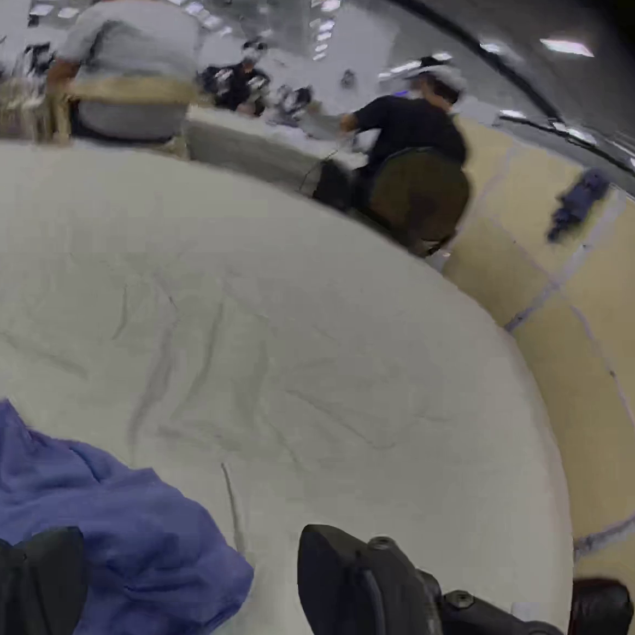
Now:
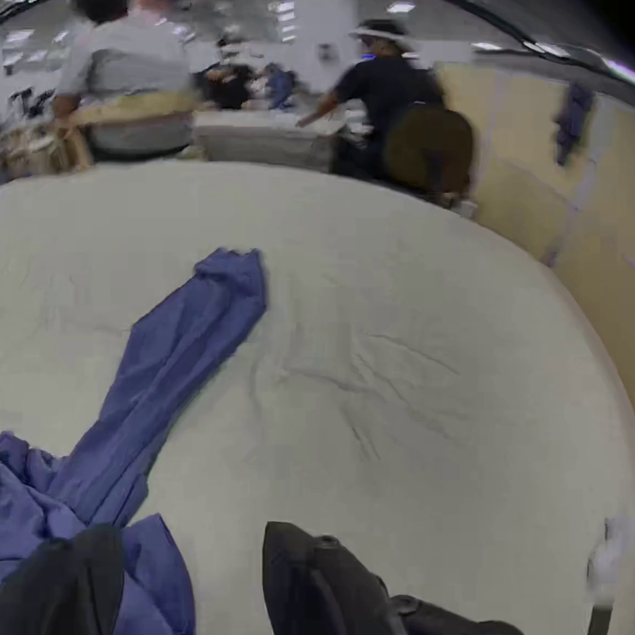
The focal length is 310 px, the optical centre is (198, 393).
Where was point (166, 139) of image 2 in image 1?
[153, 127]
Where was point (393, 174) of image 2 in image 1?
[374, 209]
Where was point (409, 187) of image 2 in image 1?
[388, 226]
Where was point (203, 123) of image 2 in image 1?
[195, 118]
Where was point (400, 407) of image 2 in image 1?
[297, 477]
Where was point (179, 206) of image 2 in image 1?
[132, 204]
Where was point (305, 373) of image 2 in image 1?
[199, 424]
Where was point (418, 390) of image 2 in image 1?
[324, 460]
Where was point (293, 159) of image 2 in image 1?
[280, 173]
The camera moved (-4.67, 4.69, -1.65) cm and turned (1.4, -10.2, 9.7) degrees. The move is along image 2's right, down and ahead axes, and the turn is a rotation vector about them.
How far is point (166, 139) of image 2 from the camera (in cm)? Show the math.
Match in image 1: (153, 127)
Lens distortion: too large to triangulate
Depth by eye: about 87.3 cm
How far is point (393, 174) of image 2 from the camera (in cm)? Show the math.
Match in image 1: (374, 209)
Lens distortion: too large to triangulate
Depth by eye: about 84.5 cm
